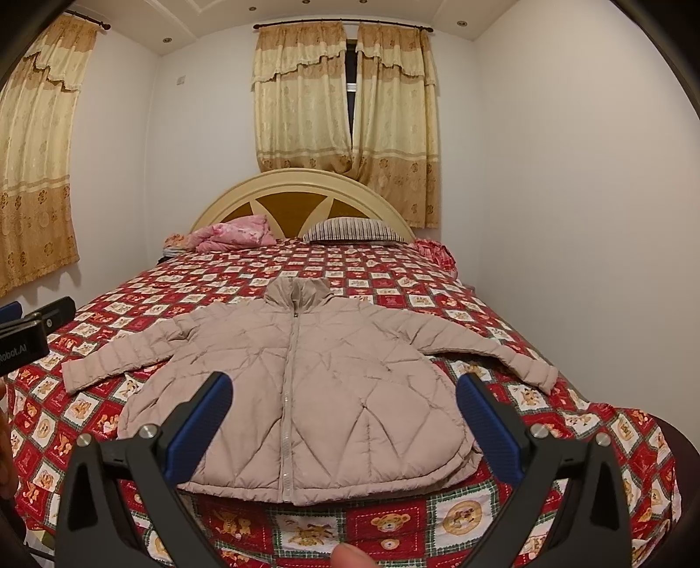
Operator: Assess if point (497,214) is at a larger distance from the camera than point (532,402).
Robot: Yes.
Operator: Which is the more distant of point (361,120) and point (353,436)?
Robot: Point (361,120).
Operator: how far away is point (425,211) from the camera in this shot
(Unit: centimetres)
Robot: 194 cm.
Operator: What's the straight distance from point (361,120) over to point (465,185)? (Unit: centimetres)
Robot: 97 cm.
